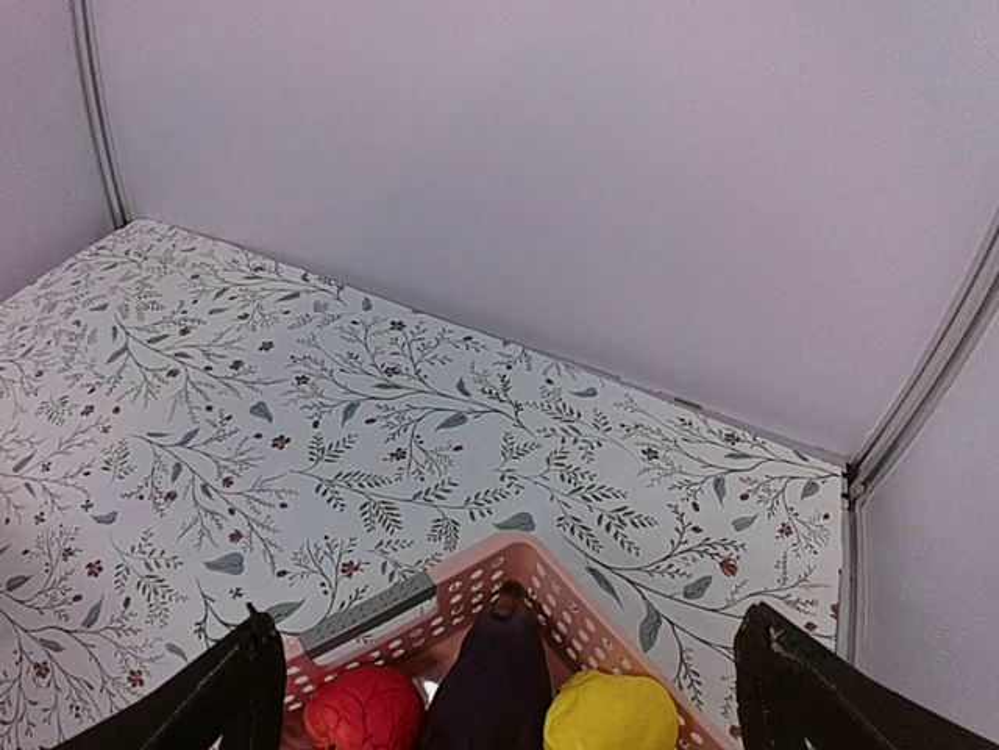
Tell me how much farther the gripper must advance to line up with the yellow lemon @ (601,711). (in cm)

6.0 cm

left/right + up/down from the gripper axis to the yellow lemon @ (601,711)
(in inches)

1.8 in to the right, 5.6 in down

